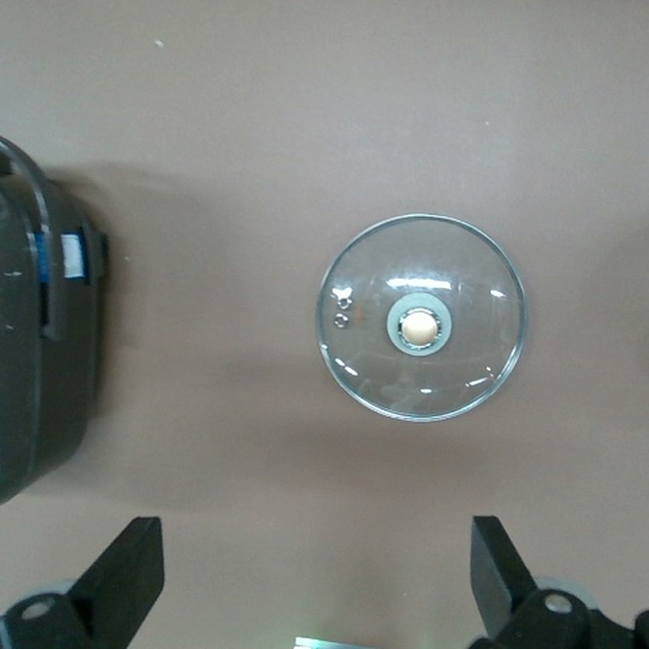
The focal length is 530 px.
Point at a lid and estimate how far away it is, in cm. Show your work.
Pixel: (423, 311)
Edges: (318, 318), (525, 318)
Span in the image = 525 - 318 = 207 px
True span ≈ 23.6 cm
Depth = focal length · true span / span in the image = 530 · 23.6 / 207 = 60.4 cm
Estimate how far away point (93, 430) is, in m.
0.67
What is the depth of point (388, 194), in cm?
58.6
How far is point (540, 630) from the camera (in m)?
0.10
